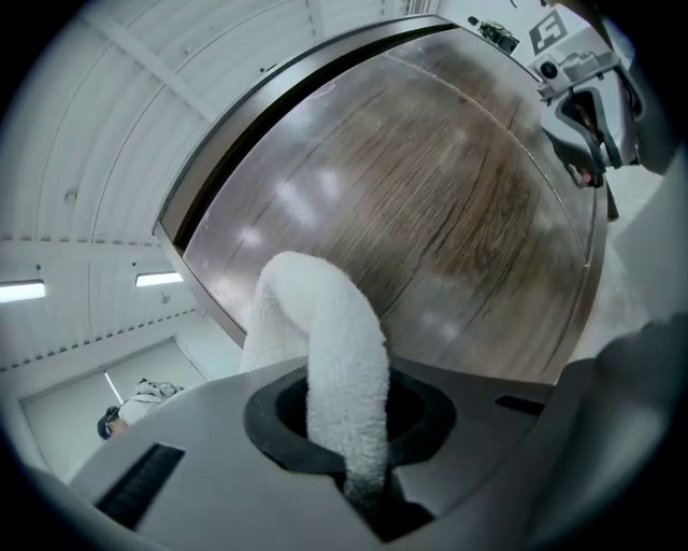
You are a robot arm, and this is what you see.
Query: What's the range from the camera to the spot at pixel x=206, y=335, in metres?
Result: 3.52
